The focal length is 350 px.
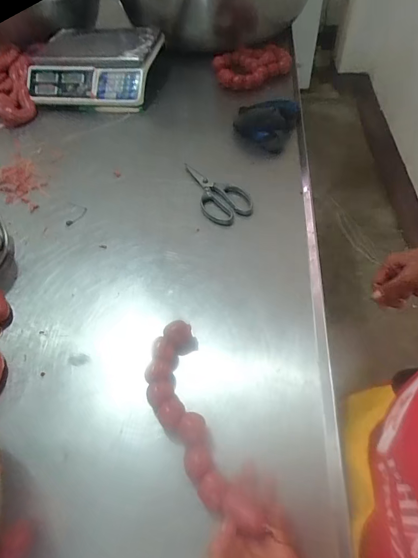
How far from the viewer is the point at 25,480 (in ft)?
1.401

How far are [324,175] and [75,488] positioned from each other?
170.4 centimetres

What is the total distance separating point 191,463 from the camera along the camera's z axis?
16.49 inches

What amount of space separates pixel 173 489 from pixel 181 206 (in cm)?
48.3

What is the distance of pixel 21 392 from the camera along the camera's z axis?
0.481 m

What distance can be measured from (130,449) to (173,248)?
13.26 inches

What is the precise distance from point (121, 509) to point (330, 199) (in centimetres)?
174.4

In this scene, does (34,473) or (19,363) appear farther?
(19,363)

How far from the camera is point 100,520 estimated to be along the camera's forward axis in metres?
0.409

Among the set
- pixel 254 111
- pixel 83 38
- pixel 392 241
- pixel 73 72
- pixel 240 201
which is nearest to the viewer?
pixel 240 201

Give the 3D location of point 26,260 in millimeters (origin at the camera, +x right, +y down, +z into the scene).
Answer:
(-336, -34, 647)

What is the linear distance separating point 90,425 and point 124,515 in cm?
11.4

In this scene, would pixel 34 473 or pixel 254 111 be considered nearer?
pixel 34 473

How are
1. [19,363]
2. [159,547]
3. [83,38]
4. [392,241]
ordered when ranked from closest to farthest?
1. [159,547]
2. [19,363]
3. [83,38]
4. [392,241]

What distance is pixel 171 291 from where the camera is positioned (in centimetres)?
59.0

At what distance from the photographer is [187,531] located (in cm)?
39.9

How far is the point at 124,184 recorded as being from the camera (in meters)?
0.713

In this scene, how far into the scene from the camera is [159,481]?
1.415ft

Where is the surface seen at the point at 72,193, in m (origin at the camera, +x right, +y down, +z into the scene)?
(-0.279, -0.175, 0.718)

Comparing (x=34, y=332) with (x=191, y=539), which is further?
(x=34, y=332)

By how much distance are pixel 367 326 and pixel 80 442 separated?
1201 mm

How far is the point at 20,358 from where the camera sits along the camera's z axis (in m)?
0.518

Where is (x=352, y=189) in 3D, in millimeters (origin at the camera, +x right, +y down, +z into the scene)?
(753, -470, 1854)
